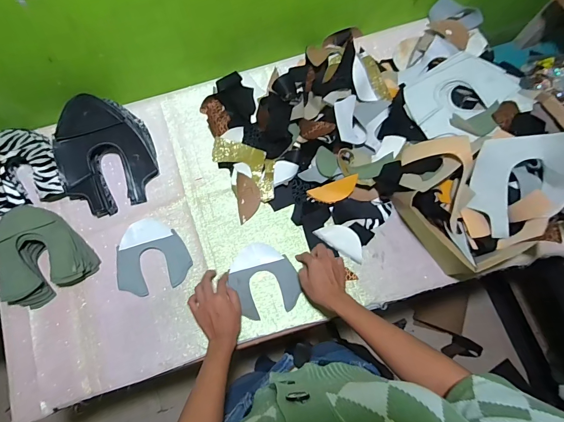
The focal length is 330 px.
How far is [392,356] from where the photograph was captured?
0.476m

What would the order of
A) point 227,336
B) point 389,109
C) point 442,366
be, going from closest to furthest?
point 442,366 < point 227,336 < point 389,109

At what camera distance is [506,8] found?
3.105ft

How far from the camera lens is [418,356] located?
45.8 centimetres

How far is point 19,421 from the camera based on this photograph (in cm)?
59.0

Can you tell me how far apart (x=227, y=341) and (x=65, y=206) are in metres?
0.477

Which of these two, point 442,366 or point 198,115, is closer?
point 442,366

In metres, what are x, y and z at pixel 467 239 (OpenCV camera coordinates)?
(0.360, 0.058, 0.684)

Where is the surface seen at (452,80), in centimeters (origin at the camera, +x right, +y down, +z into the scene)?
(35.7, -27.6, 75.1)

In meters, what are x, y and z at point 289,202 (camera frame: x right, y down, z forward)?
(0.013, -0.018, 0.735)

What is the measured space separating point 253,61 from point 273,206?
1.159 feet

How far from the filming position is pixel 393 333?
0.495 m

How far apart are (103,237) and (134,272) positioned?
11.7cm

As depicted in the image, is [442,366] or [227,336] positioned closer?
[442,366]

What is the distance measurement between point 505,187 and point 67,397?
0.930 meters

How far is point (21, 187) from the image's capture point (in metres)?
0.706

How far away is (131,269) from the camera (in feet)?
2.202

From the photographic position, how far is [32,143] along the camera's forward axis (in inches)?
26.95

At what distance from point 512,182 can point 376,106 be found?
0.993ft

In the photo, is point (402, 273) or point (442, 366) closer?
point (442, 366)

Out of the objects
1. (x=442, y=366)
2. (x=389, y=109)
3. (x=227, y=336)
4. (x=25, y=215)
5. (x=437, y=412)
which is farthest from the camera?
(x=389, y=109)

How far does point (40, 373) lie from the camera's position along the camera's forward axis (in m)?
0.616

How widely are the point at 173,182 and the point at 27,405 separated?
1.713 ft
